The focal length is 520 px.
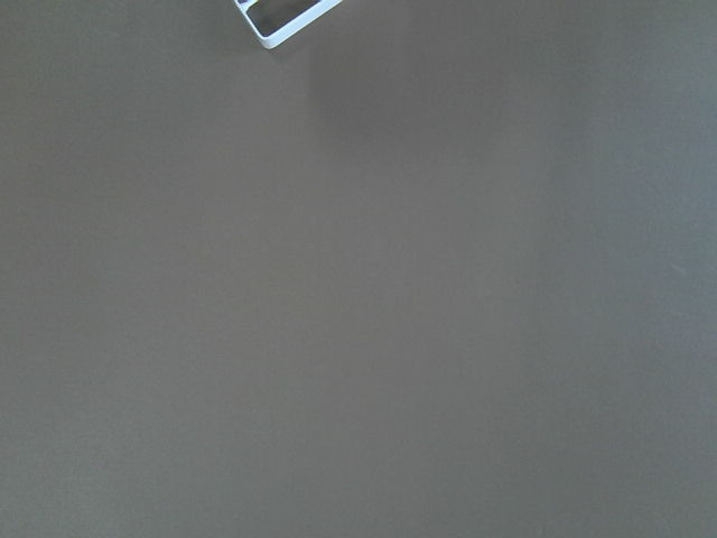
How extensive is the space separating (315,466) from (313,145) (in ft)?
0.68

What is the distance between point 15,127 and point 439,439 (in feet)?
1.11

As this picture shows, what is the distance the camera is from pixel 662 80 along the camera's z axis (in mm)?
334

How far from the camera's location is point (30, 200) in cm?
33.2

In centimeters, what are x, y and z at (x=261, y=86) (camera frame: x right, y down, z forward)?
(-6.2, -11.8, 33.2)

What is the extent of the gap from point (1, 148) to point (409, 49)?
0.27 metres

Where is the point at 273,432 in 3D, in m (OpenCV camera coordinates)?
(-0.055, 0.103, 0.334)

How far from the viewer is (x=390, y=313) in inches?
13.17

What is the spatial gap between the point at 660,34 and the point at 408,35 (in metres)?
0.16

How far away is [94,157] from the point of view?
13.07 inches

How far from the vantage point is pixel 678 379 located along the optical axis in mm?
336

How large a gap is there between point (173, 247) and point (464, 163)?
0.19 m

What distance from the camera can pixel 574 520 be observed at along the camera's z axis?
336 mm

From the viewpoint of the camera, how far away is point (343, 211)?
334 mm

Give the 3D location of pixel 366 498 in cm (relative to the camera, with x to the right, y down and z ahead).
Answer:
(0.5, 14.5, 33.5)

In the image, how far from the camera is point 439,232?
33.4cm

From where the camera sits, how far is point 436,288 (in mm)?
334

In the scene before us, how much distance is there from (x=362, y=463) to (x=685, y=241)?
252mm
